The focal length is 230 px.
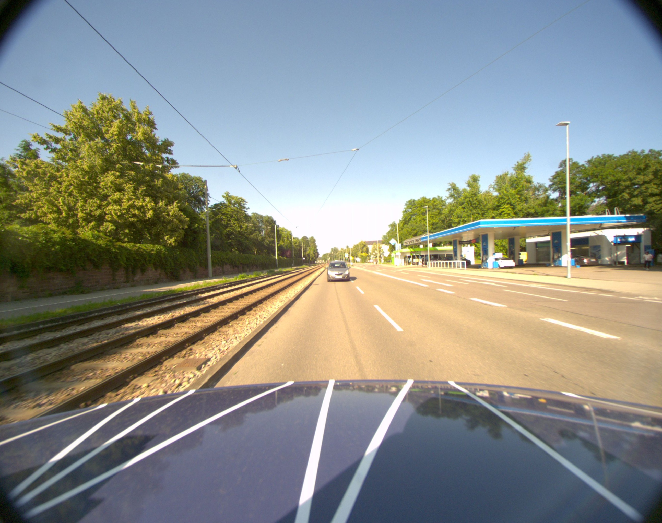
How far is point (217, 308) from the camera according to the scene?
8.99 m

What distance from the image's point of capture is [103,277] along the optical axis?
14.1m

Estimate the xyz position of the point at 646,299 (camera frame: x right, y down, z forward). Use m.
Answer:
(12.64, 1.43, 9.37)

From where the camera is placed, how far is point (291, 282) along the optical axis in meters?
20.4

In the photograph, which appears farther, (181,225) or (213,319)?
(181,225)

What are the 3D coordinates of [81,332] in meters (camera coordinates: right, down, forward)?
(-7.05, 1.93, 6.55)

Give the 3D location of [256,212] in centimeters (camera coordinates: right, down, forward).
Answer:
(-2285, -1558, 7016)

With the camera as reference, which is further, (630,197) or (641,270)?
(630,197)

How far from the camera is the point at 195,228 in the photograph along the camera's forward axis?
73.3 ft

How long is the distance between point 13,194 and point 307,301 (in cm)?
2462

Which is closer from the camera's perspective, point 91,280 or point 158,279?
point 91,280

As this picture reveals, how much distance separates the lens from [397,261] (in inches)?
2488

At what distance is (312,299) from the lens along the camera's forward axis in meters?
10.6

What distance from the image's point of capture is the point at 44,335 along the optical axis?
19.8ft

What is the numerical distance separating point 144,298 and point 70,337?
17.1 ft

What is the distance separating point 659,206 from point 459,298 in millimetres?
37659

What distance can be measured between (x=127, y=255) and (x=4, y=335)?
11031 millimetres

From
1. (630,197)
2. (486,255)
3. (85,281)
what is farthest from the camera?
(630,197)

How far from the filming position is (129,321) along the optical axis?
7.76m

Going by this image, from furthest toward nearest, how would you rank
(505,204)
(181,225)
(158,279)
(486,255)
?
(505,204) > (486,255) > (181,225) > (158,279)

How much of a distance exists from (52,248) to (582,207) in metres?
63.5

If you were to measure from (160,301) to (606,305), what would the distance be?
1798 cm

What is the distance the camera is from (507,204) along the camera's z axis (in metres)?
48.4
